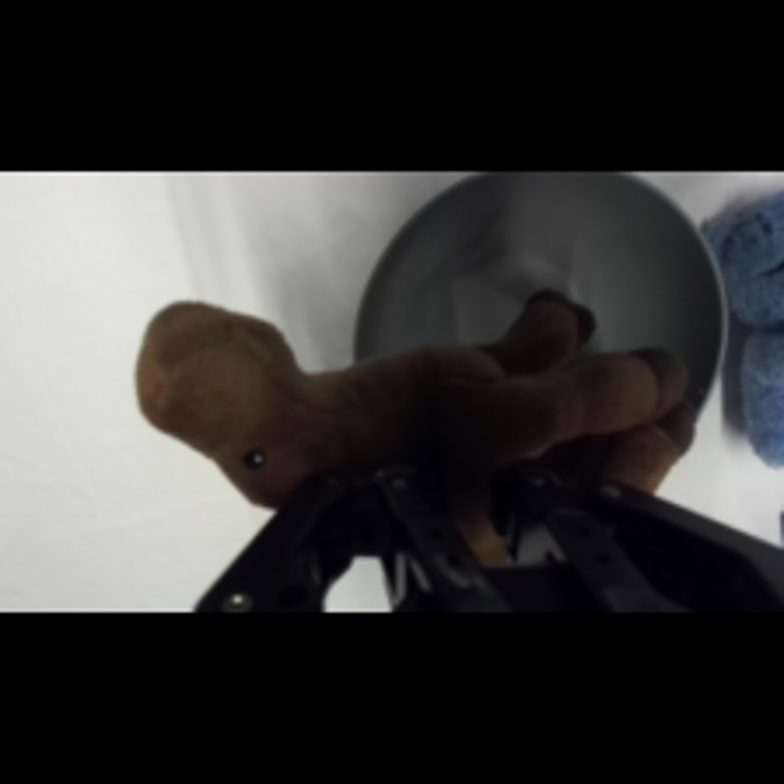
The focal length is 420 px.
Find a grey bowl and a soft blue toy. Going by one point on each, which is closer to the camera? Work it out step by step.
Grey bowl: at (467, 264), depth ~ 23.7 cm
Soft blue toy: at (747, 246), depth ~ 21.0 cm
Depths: 21.0 < 23.7
Answer: soft blue toy
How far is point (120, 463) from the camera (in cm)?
30.5
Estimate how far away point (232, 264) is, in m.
0.258
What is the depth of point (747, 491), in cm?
27.7
